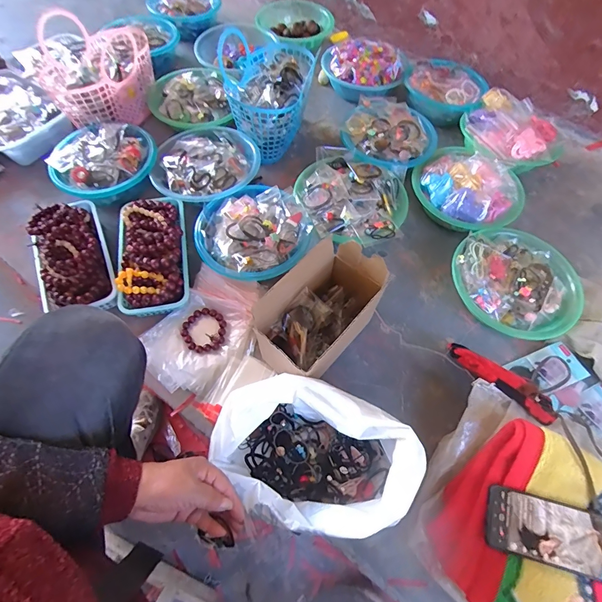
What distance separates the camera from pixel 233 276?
2.178 feet

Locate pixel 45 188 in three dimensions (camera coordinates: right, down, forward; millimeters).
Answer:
(-602, -265, 841)

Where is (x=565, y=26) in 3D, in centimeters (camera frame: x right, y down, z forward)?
(63.9, -66.2, 86.5)

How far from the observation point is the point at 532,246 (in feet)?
2.398

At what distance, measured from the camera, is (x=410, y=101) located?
0.963 meters

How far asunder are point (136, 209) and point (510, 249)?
75.6 centimetres

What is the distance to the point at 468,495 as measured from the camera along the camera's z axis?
1.702 feet

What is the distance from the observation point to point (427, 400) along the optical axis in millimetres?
642

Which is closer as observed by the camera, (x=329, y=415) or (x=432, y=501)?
(x=329, y=415)

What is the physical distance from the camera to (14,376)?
0.383 m

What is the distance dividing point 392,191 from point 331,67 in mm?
466

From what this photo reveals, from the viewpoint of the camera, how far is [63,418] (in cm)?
39.1

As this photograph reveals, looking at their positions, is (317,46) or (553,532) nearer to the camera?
(553,532)

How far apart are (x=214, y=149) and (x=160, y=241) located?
28.0cm

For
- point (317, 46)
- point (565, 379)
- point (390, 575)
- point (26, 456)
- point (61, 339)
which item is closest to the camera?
point (26, 456)

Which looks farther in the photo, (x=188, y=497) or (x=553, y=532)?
(x=553, y=532)

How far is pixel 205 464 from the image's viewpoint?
42.5 centimetres

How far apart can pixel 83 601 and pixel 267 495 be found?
0.876 ft

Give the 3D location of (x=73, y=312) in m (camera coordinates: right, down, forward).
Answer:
(-0.274, 0.014, 0.431)

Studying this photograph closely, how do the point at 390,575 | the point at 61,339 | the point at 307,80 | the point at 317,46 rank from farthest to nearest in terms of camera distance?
the point at 317,46
the point at 307,80
the point at 390,575
the point at 61,339

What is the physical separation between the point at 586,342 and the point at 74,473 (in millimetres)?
811

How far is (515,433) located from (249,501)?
0.386 metres

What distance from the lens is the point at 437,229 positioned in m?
0.810
